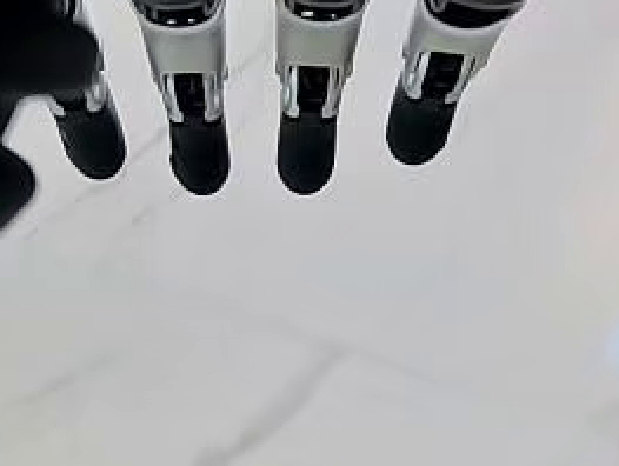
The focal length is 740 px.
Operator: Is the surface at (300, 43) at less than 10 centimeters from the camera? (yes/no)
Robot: no
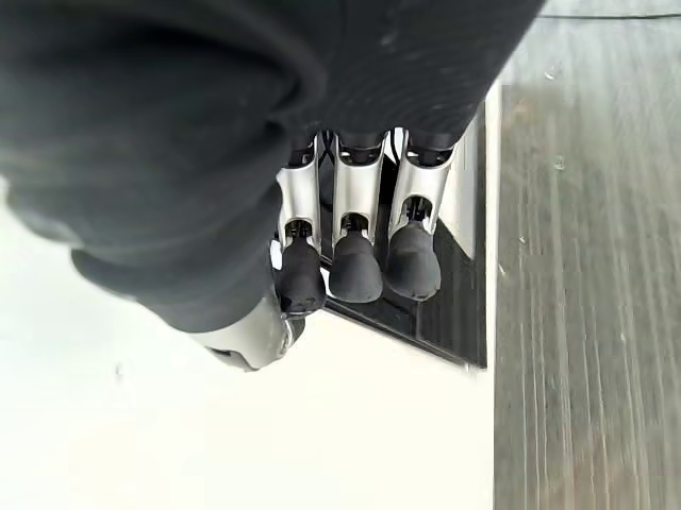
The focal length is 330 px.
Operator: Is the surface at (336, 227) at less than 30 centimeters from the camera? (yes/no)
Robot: yes
